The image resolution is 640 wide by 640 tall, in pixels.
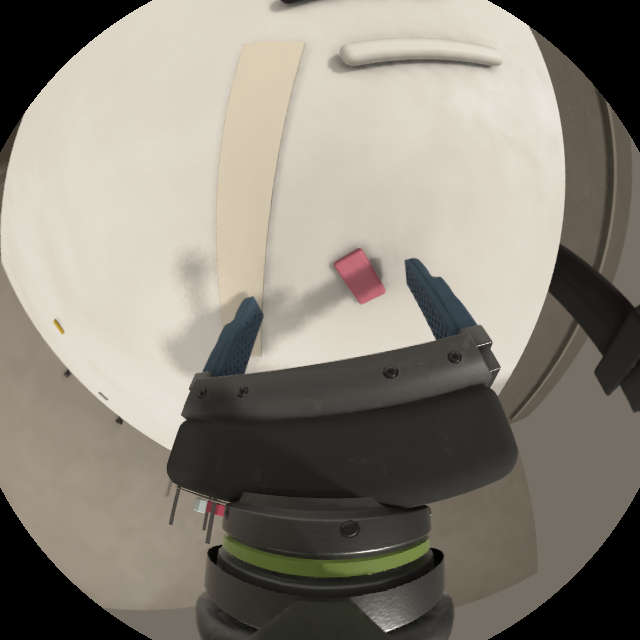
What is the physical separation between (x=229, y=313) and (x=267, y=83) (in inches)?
7.96

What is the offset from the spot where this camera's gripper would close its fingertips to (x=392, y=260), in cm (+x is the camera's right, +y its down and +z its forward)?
(5.2, -2.6, 1.1)

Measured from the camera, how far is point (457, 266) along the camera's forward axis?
0.161 m

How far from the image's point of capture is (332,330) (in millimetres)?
215

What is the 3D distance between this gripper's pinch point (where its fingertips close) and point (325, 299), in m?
0.040

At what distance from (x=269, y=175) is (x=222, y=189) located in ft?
0.123

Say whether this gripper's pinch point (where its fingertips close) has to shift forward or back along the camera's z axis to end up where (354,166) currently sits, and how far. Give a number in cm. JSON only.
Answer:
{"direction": "back", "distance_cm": 3.2}

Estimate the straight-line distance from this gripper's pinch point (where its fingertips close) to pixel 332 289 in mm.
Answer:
33

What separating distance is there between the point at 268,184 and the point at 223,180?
35 millimetres

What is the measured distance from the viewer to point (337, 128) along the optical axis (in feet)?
0.339

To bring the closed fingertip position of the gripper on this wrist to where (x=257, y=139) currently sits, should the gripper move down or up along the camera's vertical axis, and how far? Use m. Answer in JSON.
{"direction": "up", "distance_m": 0.099}

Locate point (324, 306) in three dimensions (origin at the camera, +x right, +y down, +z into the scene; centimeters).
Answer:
(0.4, -1.2, 19.7)

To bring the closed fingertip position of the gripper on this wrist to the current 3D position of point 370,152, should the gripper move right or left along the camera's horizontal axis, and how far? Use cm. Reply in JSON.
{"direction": "right", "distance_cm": 2.8}

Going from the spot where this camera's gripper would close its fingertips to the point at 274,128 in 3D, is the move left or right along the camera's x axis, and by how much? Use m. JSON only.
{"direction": "left", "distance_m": 0.036}

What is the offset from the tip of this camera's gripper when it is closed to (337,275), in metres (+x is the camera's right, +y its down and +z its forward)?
(0.008, -0.014, 0.024)

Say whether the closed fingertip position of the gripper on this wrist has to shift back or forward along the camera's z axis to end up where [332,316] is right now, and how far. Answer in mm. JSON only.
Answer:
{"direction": "forward", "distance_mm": 51}

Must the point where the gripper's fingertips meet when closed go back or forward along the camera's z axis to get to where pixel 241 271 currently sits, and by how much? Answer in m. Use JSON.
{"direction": "forward", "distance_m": 0.021}

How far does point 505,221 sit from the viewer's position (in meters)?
0.127

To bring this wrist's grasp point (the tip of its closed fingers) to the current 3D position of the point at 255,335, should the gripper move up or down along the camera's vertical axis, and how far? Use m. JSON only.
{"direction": "down", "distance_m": 0.033}

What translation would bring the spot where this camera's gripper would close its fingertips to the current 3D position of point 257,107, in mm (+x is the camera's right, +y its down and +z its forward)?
(-47, -118, -63)
